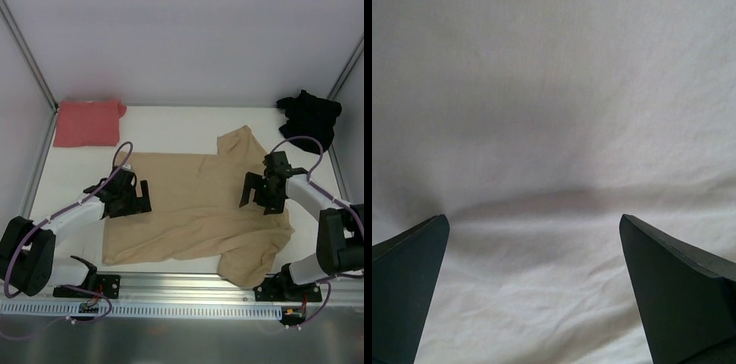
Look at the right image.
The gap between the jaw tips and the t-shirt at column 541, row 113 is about 53mm.
